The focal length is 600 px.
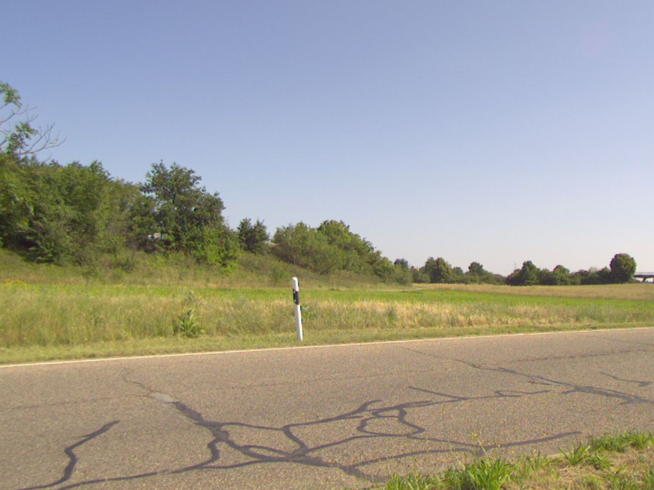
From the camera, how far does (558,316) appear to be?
1716 cm

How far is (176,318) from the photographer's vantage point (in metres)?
12.2

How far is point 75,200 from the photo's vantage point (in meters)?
46.1

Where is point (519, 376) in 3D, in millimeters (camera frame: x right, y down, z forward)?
(2527, 1660, 7795)

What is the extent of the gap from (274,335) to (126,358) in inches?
128

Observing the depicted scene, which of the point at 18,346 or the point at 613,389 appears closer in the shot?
the point at 613,389

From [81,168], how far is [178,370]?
44.6 meters

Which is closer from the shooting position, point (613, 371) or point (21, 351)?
point (613, 371)

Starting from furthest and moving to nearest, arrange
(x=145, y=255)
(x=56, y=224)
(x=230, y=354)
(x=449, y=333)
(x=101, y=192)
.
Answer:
(x=145, y=255) → (x=101, y=192) → (x=56, y=224) → (x=449, y=333) → (x=230, y=354)

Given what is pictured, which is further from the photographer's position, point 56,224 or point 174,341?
point 56,224

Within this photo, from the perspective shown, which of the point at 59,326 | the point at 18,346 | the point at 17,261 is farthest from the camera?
the point at 17,261

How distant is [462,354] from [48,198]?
129 ft

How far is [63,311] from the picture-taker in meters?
11.8

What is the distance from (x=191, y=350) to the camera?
981cm

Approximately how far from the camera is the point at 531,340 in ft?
37.4

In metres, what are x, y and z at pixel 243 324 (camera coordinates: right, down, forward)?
(-1.76, 1.62, 12.76)

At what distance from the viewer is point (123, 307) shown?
12910 mm

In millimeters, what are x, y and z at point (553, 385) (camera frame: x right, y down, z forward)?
(2802, 1668, 7335)

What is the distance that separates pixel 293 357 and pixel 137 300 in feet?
18.8

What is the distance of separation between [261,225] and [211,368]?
61258mm

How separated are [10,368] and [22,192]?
540cm

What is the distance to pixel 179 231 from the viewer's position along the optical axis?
5475 cm

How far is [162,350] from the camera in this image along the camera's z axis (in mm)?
9731
